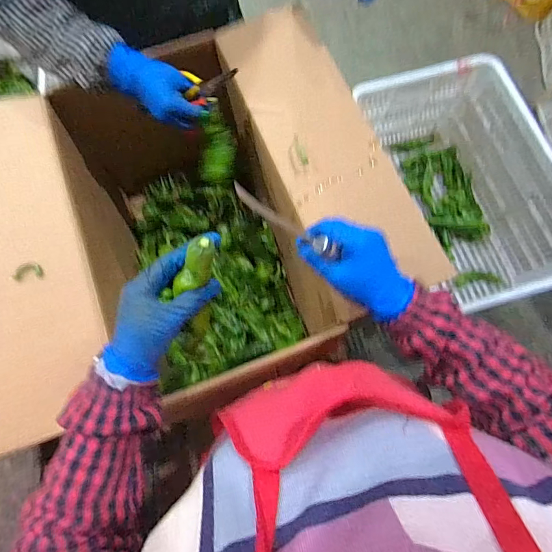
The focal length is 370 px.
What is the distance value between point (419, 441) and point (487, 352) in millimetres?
155

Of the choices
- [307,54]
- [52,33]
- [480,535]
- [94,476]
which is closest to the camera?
[480,535]

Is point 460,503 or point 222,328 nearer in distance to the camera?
point 460,503

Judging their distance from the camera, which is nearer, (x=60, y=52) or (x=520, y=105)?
(x=60, y=52)

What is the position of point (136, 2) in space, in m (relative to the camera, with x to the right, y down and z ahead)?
(-0.204, -0.399, 0.505)

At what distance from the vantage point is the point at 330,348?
56.8 cm

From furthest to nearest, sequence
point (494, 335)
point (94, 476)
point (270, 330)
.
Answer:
1. point (270, 330)
2. point (494, 335)
3. point (94, 476)

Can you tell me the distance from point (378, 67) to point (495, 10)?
581mm

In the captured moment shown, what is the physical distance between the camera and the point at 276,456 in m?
0.29

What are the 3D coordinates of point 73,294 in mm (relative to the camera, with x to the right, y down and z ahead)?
(-264, 23, 472)

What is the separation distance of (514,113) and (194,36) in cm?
83.5

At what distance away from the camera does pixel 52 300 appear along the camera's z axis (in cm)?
46.8

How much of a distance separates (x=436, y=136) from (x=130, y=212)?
1.00 meters

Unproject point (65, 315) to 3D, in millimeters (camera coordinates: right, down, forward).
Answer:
(-269, 48, 467)

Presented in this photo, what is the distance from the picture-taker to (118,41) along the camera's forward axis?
1.605 feet

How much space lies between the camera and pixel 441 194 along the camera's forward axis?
117.5 cm

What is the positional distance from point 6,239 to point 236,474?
42.8 cm

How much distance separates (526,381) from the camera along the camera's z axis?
37.7 cm

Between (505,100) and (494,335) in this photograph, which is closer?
(494,335)

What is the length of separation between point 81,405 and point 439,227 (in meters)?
1.11

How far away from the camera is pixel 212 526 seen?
0.26 meters

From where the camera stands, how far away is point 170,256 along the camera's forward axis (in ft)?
1.20

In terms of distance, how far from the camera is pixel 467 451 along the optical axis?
0.28m
